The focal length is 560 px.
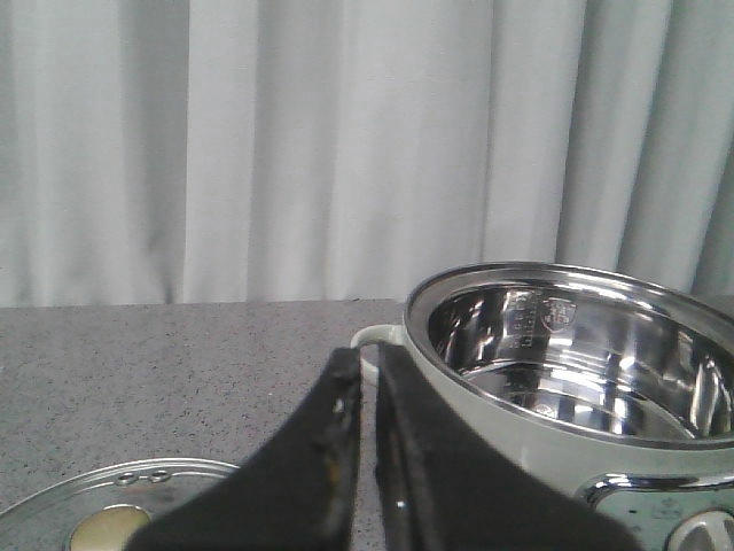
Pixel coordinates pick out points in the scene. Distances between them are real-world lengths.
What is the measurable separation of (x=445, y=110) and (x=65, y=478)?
1.640 ft

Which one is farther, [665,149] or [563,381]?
[665,149]

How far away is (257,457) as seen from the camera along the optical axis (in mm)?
72

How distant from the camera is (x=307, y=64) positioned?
63.4 centimetres

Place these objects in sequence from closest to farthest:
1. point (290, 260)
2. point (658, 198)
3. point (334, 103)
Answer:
point (334, 103) → point (290, 260) → point (658, 198)

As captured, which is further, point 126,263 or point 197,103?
point 126,263

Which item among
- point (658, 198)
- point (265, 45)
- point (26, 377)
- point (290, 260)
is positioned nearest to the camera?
point (26, 377)

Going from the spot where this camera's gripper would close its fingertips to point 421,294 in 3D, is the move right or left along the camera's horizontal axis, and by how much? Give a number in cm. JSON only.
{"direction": "right", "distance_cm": 4.1}

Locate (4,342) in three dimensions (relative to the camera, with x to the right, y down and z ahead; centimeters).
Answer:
(-37.6, 9.3, 59.0)

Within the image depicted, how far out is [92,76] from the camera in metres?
0.597

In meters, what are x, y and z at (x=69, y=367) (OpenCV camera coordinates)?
(-0.290, 0.112, 0.554)

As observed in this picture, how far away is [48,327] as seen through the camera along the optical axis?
624mm

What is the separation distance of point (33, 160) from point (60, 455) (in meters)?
0.346

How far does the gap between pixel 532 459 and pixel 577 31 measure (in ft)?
1.737

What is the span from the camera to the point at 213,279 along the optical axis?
2.283 ft

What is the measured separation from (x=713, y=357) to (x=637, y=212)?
0.419m

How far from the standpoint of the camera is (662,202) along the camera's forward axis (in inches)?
30.53

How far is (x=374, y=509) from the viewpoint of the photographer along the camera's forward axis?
0.410 meters

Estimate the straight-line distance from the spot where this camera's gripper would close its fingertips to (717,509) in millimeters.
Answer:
243

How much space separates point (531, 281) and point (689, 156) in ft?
1.385

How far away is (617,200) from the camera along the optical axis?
734 millimetres

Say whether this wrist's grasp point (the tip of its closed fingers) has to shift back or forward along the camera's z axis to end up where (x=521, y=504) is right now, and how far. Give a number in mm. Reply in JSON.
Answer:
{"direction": "back", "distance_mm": 57}

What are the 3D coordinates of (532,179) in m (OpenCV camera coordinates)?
(0.203, -0.090, 0.698)

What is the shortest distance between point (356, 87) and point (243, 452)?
404 mm

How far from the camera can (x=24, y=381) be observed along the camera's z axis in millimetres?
527

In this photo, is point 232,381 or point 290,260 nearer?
point 232,381

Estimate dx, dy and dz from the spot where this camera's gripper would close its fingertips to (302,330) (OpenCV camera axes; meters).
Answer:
(-0.076, 0.057, 0.539)
